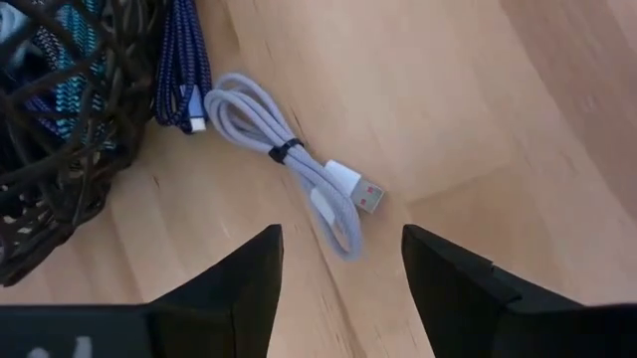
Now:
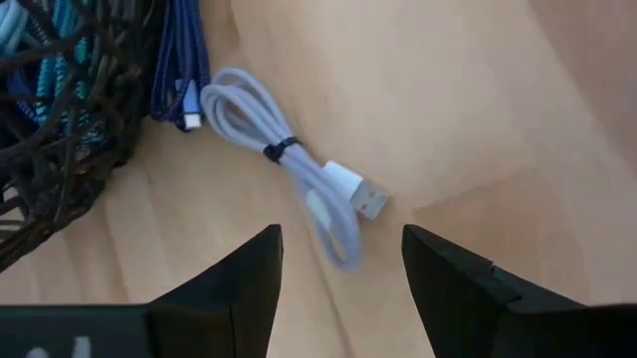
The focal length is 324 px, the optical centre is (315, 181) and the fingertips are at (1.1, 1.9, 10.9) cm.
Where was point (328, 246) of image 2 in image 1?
[332, 238]
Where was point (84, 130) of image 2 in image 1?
[101, 140]
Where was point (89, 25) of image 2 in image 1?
[104, 42]
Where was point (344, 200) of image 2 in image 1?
[346, 197]
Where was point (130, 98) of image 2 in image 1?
[138, 106]
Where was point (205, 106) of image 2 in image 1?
[209, 110]
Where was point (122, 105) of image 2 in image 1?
[132, 113]
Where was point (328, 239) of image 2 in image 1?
[332, 232]
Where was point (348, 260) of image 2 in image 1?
[351, 250]
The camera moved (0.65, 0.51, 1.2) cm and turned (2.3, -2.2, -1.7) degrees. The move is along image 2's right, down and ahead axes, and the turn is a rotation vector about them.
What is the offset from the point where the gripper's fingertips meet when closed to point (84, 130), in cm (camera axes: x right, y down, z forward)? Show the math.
Match in image 1: (101, 140)
Lens distortion: small
Corrected for the turn = (101, 140) rotated by (-2.3, 2.2, 1.7) degrees = (120, 148)
Disparity in x = 120 − 84 = 36 px
Pixels from centre = 120 − 315 = -195 px
Depth = (focal length × move right − pixels from centre × move ahead) ÷ disparity = (324 × 0.65 − (-195) × 1.2) ÷ 36 = (210.6 − (-234)) ÷ 36 = 444.6 ÷ 36 = 12.4 cm
Right of the camera ≈ -9.0 cm
Down from the camera ≈ -2.0 cm
From the fingertips = (right, down, depth) − fingertips = (-9.0, -2.0, 12.4) − (1.1, 1.9, 10.9) = (-10.1, -3.9, 1.5) cm
Between the fingers? no
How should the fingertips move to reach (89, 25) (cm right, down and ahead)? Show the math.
Match in image 1: (104, 42)
Lens distortion: small
Corrected for the turn = (104, 42) rotated by (-2.3, 2.2, 1.7) degrees = (128, 54)
Disparity in x = 128 − 89 = 39 px
Pixels from centre = 128 − 315 = -187 px
Depth = (focal length × move right − pixels from centre × move ahead) ÷ disparity = (324 × 0.65 − (-187) × 1.2) ÷ 39 = (210.6 − (-224.4)) ÷ 39 = 435 ÷ 39 = 11.2 cm
Right of the camera = (x − centre x) × depth ÷ focal length = (89 − 315) × 11.2 ÷ 324 = -7.8 cm
Down from the camera = (y − centre y) × depth ÷ focal length = (25 − 181) × 11.2 ÷ 324 = -5.4 cm
From the fingertips = (right, down, depth) − fingertips = (-7.8, -5.4, 11.2) − (1.1, 1.9, 10.9) = (-8.9, -7.3, 0.3) cm
Between the fingers? no
